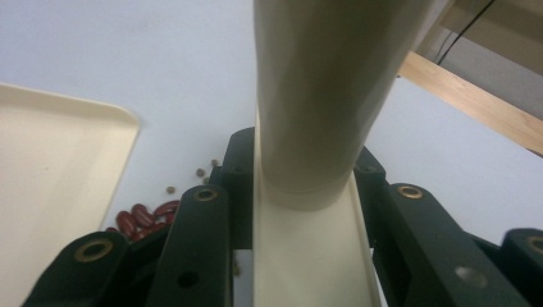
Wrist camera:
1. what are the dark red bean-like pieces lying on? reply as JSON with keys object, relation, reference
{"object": "dark red bean-like pieces", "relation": "on", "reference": "white tabletop"}
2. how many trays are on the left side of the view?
There is one tray on the left side.
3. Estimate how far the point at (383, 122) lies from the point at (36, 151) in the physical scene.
Around 9.4 in
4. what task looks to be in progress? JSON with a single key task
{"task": "using a held cream-colored tool near loose pieces on a table, possibly to sweep or scoop them"}
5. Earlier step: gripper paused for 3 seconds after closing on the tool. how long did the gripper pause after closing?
It paused for 3 seconds.
